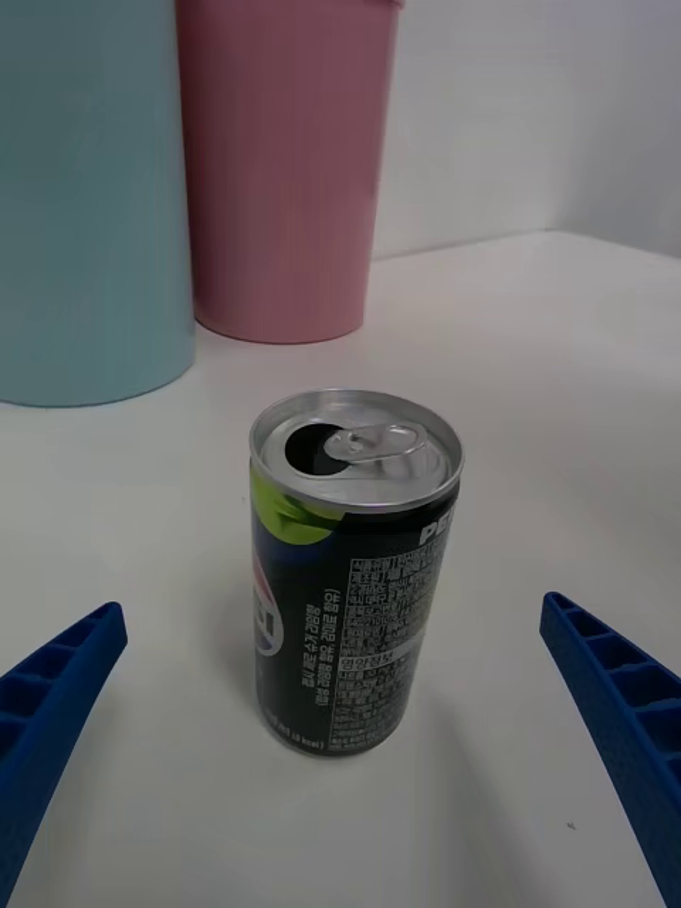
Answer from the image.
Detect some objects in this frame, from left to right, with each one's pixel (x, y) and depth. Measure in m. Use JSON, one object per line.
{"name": "light blue plastic bin", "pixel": [95, 283], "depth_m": 0.309}
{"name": "pink plastic bin", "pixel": [285, 101], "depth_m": 0.346}
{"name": "black soda can", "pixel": [355, 494], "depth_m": 0.120}

